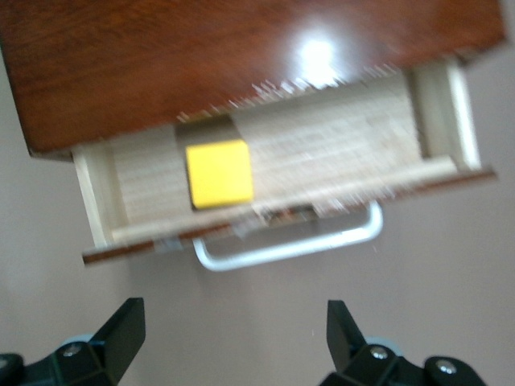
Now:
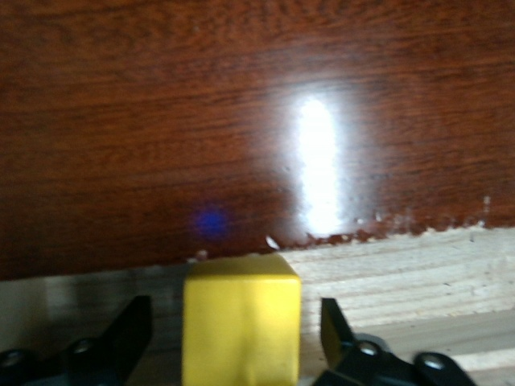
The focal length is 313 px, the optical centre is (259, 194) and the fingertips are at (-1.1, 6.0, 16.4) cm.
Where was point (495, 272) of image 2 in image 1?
[390, 144]
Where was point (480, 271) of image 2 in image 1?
[379, 143]
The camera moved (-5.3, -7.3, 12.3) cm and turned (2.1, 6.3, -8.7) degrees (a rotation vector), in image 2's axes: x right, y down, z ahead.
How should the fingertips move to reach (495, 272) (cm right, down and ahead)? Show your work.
In image 1: (390, 144)
Lens distortion: small
With the camera's turn undone = (390, 144) rotated by (-2.1, -6.3, 8.7) degrees = (356, 174)
Disparity in x = 356 - 495 = -139 px
Pixels from centre = 356 - 259 = 97 px
Depth = (focal length · move right - pixels from centre · move ahead) / disparity = (313 · (-5.3) - 97 · 12.3) / (-139) = (-1658.9 - 1193.1) / (-139) = -2852 / (-139) = 20.5 cm
Right of the camera ≈ 15.7 cm
Down from the camera ≈ 5.2 cm
Offset = (right, down, depth) - fingertips = (15.7, 5.2, 20.5) - (-1.1, 6.0, 16.4) = (16.8, -0.8, 4.1) cm
Between the fingers? no
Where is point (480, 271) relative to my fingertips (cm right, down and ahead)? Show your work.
In image 1: (379, 143)
Lens distortion: small
With the camera's turn undone = (379, 143) rotated by (-2.1, -6.3, 8.7) degrees = (346, 172)
Disparity in x = 346 - 480 = -134 px
Pixels from centre = 346 - 259 = 87 px
Depth = (focal length · move right - pixels from centre · move ahead) / disparity = (313 · (-5.3) - 87 · 12.3) / (-134) = (-1658.9 - 1070.1) / (-134) = -2729 / (-134) = 20.4 cm
Right of the camera ≈ 14.6 cm
Down from the camera ≈ 5.1 cm
Offset = (right, down, depth) - fingertips = (14.6, 5.1, 20.4) - (-1.1, 6.0, 16.4) = (15.7, -0.9, 4.0) cm
Between the fingers? no
